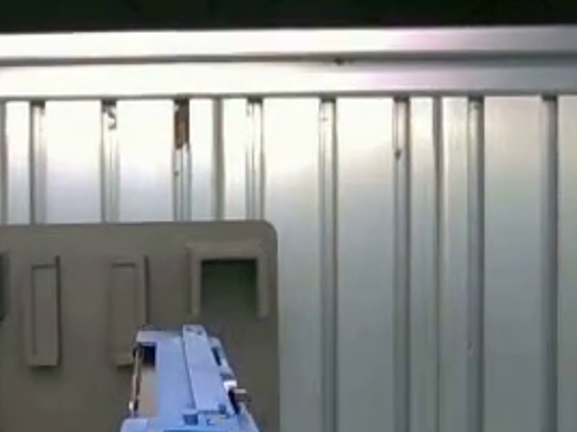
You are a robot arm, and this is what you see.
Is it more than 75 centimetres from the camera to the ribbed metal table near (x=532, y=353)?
No.
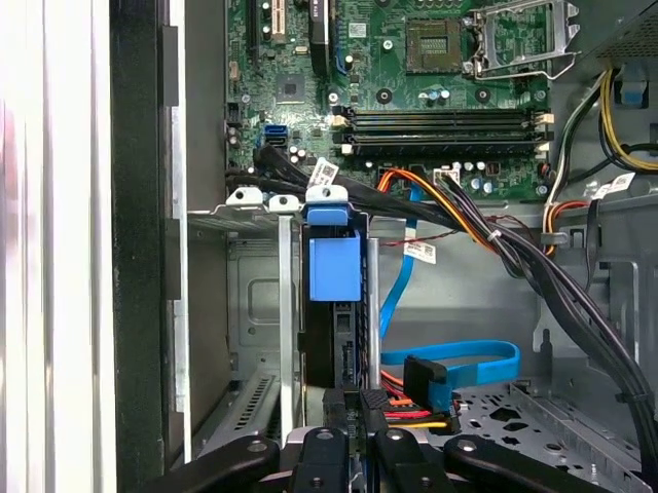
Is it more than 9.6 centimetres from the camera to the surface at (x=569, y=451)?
Yes.
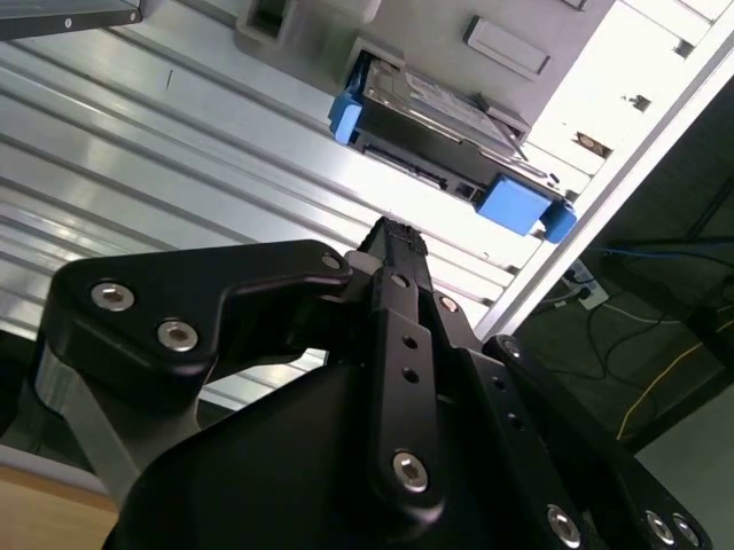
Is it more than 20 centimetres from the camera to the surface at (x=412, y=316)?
No.
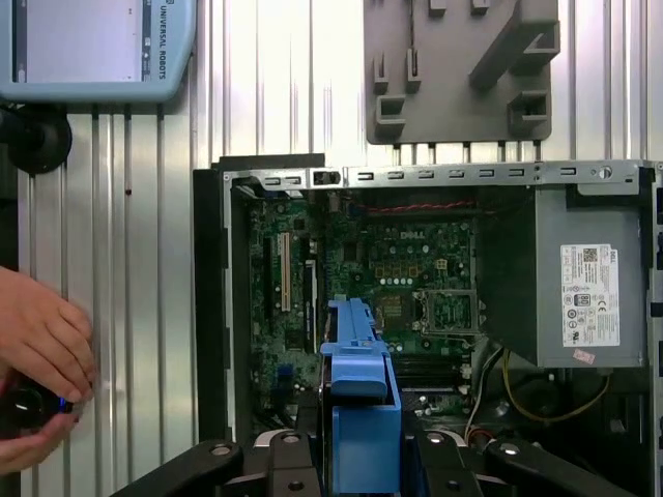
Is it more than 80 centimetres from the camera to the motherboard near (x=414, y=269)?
No.
